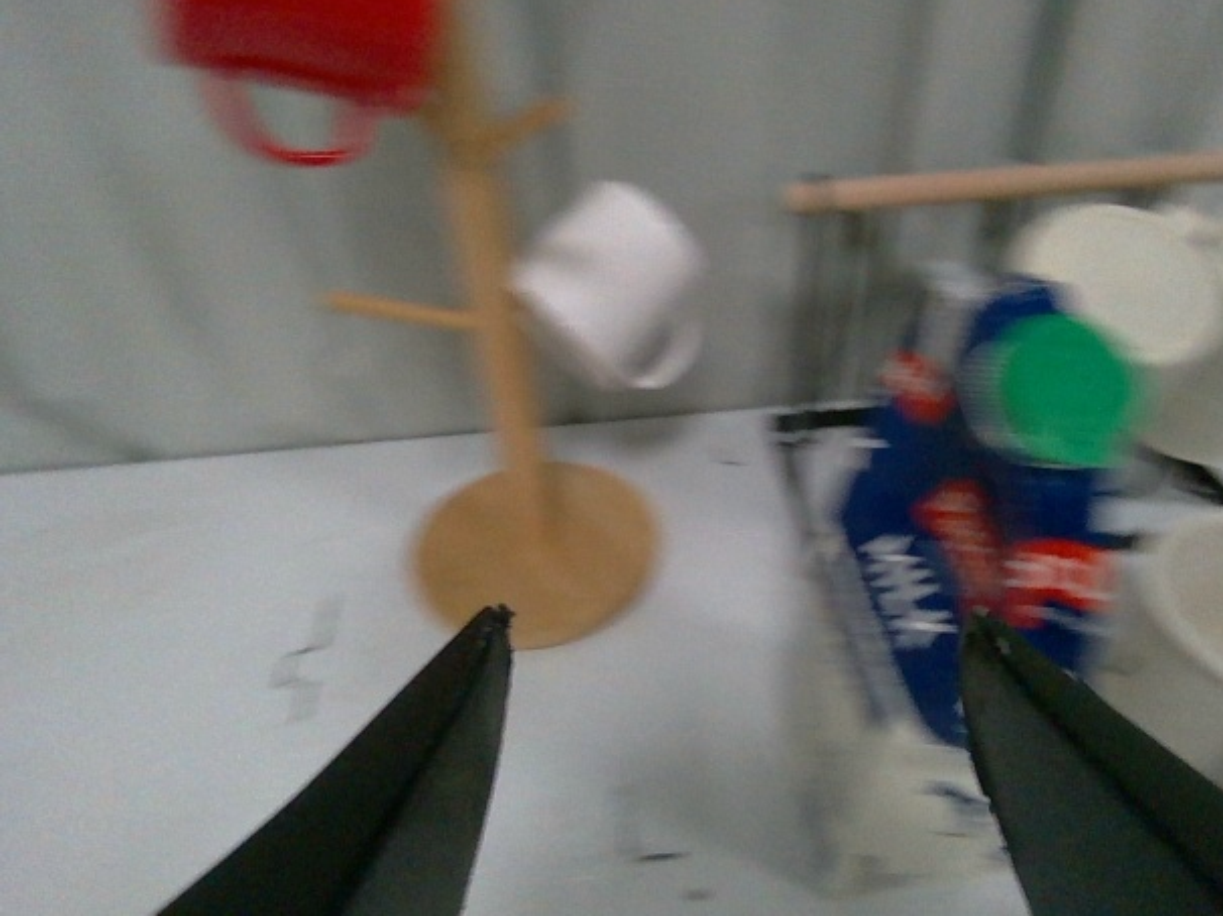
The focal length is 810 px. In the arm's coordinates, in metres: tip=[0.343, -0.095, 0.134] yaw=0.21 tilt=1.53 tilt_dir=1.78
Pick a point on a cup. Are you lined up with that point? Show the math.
Cup: at (338, 23)
Spot straight below the gripper: below the picture
Gap right in the picture ≈ -0.093 m
Gap up in the picture ≈ 0.176 m
Picture right, in the arm's axes = (cos(yaw), sin(yaw)) = (cos(0.21), sin(0.21)) = (0.978, 0.208)
Picture up, in the arm's axes = (-sin(yaw), cos(yaw)) = (-0.208, 0.978)
Move = gap right * picture right + gap up * picture up = -0.093 * (0.978, 0.208) + 0.176 * (-0.208, 0.978) = (-0.128, 0.153) m
Target = tip + move = (0.343, -0.095) + (-0.128, 0.153) = (0.215, 0.058) m
Distance to move = sqrt((-0.128)^2 + 0.153^2) = 0.199 m
Lined up (within 0.02 m)? 0.199 >= 0.02, so no
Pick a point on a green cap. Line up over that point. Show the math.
Green cap: at (1070, 392)
Spot straight below the gripper: below the picture
Gap right in the picture ≈ 0.084 m
Gap up in the picture ≈ 0.078 m
Picture right, in the arm's axes = (cos(yaw), sin(yaw)) = (cos(0.21), sin(0.21)) = (0.978, 0.208)
Picture up, in the arm's axes = (-sin(yaw), cos(yaw)) = (-0.208, 0.978)
Move = gap right * picture right + gap up * picture up = 0.084 * (0.978, 0.208) + 0.078 * (-0.208, 0.978) = (0.066, 0.094) m
Target = tip + move = (0.343, -0.095) + (0.066, 0.094) = (0.409, -0.001) m
Distance to move = sqrt(0.066^2 + 0.094^2) = 0.115 m
Already lined up (within 0.02 m)? 0.115 >= 0.02, so no
